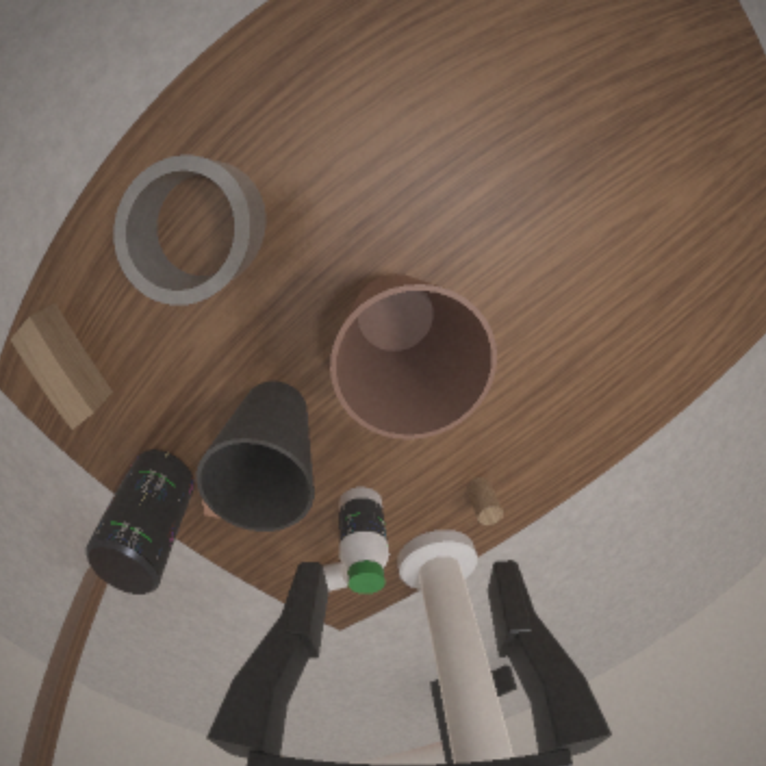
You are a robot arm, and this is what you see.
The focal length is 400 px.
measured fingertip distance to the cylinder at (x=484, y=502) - 23 centimetres.
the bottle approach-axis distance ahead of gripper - 14 centimetres.
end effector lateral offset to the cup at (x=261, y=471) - 11 centimetres left.
